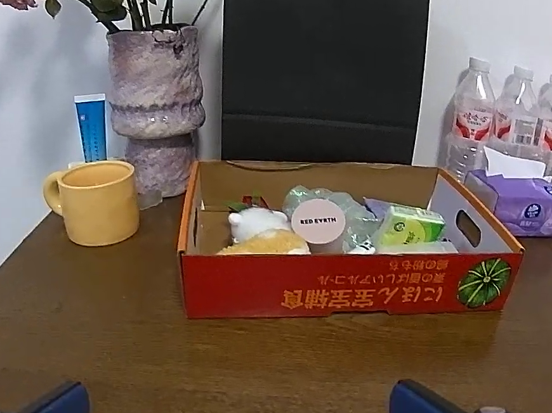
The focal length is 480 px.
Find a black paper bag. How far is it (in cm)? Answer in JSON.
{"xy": [325, 65], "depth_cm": 53.4}
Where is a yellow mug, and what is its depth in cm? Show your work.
Position in the image: (98, 210)
Opposite edges: (58, 209), (137, 199)
Size in pixels = sqrt((137 - 58)^2 + (209 - 199)^2) = 80 px
Real size ≈ 9.5 cm
Depth = focal length * real size / size in pixels = 480 * 9.5 / 80 = 57.0 cm
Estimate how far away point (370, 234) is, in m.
0.496
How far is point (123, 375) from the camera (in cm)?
36.7
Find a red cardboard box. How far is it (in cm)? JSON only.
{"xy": [348, 289], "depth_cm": 41.2}
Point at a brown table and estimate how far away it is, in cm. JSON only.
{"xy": [246, 368], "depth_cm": 37.5}
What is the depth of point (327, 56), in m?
0.528
